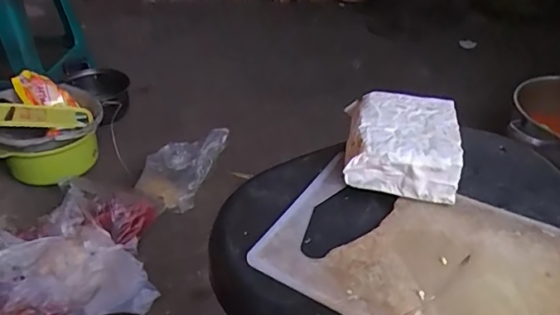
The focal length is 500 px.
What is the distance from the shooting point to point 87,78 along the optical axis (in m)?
1.285

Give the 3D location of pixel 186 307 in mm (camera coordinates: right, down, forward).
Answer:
(-163, 262, 872)

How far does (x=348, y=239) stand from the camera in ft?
1.095

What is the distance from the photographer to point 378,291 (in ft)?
0.981

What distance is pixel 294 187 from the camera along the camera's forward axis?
371 millimetres

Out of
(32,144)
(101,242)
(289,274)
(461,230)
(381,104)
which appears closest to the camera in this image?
(289,274)

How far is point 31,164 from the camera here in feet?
3.264

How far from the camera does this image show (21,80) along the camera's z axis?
3.364 feet

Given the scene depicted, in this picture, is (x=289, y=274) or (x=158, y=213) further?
(x=158, y=213)

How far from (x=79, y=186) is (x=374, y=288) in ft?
2.631

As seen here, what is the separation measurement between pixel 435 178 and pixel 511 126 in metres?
0.724

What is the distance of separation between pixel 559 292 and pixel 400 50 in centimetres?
140.0

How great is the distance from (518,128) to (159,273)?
2.458 feet

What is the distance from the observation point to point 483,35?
5.674 ft

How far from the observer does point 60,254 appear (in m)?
0.828

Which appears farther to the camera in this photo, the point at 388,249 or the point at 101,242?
the point at 101,242

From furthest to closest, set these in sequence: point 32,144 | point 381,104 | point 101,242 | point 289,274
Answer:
point 32,144 > point 101,242 > point 381,104 > point 289,274

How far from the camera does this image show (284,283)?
302mm

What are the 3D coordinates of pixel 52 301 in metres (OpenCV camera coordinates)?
(-0.355, 0.224, 0.780)

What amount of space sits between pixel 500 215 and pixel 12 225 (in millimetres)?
860

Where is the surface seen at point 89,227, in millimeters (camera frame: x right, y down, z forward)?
(-344, 127, 904)

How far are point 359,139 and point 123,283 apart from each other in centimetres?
57.4

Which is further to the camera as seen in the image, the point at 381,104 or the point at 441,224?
the point at 381,104
